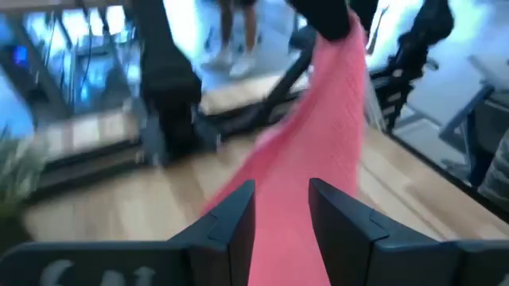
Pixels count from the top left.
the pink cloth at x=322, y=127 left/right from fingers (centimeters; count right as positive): 2.8
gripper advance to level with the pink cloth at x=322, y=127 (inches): 1.9
